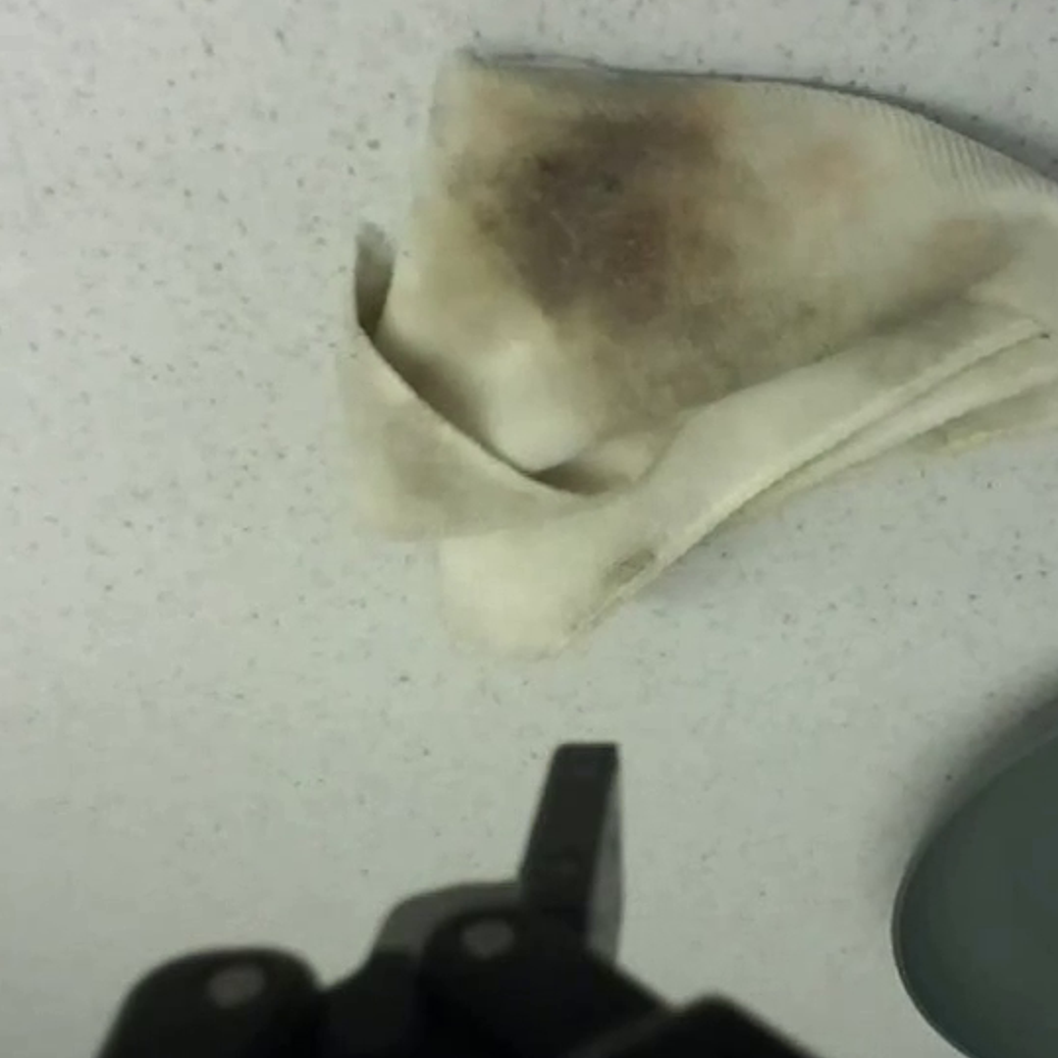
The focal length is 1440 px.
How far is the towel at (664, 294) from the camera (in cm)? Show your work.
Physical size ≈ 16.9 cm
Edges: (346, 412), (1020, 163)
Size in the image = √((1020 − 346)² + (412 − 163)²) = 719 px
Depth = focal length × physical size ÷ size in the image = 1440 × 16.9 ÷ 719 = 33.8 cm
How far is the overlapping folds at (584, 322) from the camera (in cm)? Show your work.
Physical size ≈ 16.9 cm
Edges: (345, 411), (1019, 163)
Size in the image = √((1019 − 345)² + (411 − 163)²) = 718 px
Depth = focal length × physical size ÷ size in the image = 1440 × 16.9 ÷ 718 = 33.9 cm
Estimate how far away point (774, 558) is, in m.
0.42
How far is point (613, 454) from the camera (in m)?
0.36
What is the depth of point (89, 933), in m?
0.57
